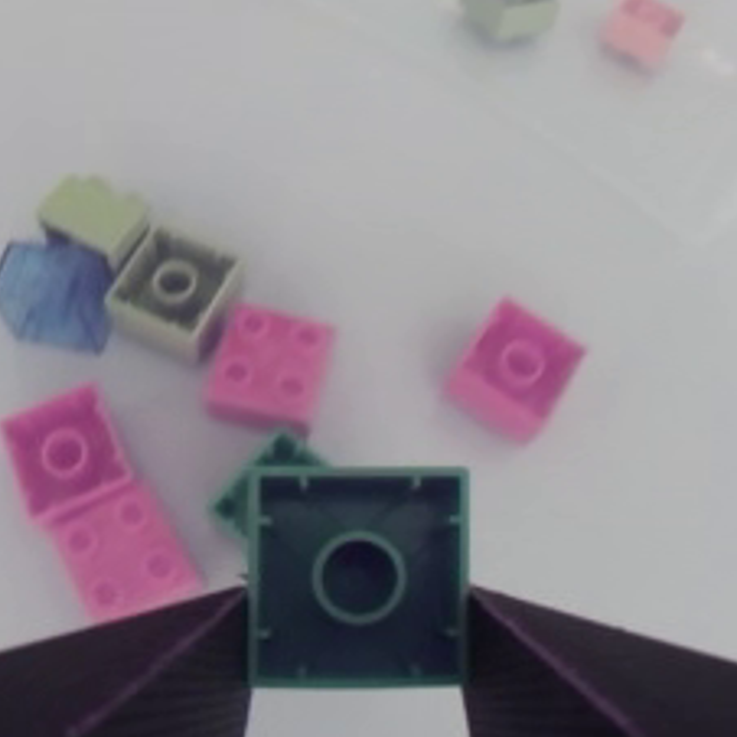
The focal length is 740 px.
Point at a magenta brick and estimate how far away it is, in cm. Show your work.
Location: (510, 379)
Edge pixels: (475, 345), (556, 399)
Apparent span = √((556 - 475)² + (399 - 345)²) = 97 px
Physical span ≈ 3.0 cm
Distance from the camera = focal length × physical span / apparent span = 740 × 3.0 / 97 = 22.9 cm
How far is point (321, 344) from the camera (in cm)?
21.2
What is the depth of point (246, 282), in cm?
24.1
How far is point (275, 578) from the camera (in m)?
0.101
